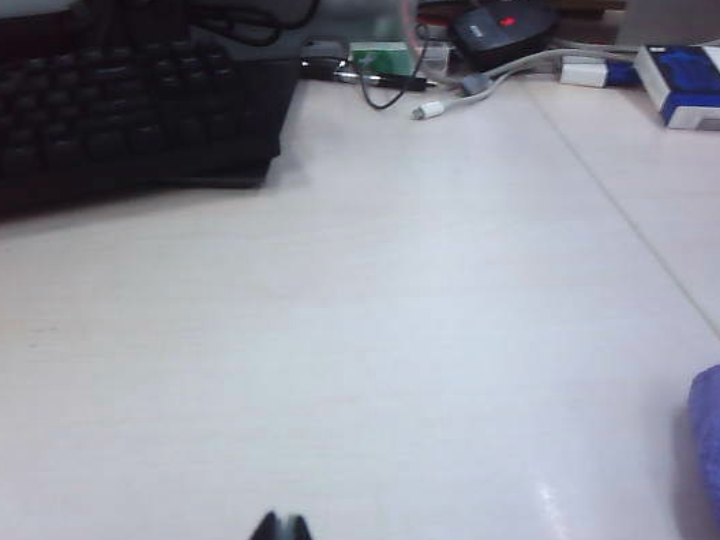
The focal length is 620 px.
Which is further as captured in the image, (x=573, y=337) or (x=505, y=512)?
(x=573, y=337)

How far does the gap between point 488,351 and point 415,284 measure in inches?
2.32

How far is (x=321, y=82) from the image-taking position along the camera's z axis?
57.0 centimetres

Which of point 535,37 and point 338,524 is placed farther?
point 535,37

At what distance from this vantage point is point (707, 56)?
1.813ft

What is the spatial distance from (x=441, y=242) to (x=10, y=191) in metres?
0.250

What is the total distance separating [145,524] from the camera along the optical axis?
221 mm

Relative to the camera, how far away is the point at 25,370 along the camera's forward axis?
27.5cm

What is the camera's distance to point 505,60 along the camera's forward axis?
582 mm

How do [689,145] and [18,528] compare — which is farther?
[689,145]

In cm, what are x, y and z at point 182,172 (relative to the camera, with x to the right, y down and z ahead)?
(-11.2, -6.1, 38.7)

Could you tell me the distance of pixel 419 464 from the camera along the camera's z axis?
24.6 centimetres

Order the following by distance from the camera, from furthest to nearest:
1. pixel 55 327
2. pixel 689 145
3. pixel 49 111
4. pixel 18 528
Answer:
pixel 689 145 > pixel 49 111 > pixel 55 327 > pixel 18 528

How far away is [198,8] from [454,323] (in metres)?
0.371

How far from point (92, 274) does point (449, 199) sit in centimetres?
22.4

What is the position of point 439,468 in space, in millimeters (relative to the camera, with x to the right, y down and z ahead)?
(31, 78, 245)

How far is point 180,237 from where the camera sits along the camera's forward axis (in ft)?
1.187

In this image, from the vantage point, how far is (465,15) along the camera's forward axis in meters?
0.587

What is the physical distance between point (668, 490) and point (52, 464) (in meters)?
0.239

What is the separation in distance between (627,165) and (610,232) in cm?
10.0

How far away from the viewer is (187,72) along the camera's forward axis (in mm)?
430

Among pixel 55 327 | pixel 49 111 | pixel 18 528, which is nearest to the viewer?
pixel 18 528

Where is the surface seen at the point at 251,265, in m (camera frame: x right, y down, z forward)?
(-0.061, -0.003, 0.344)
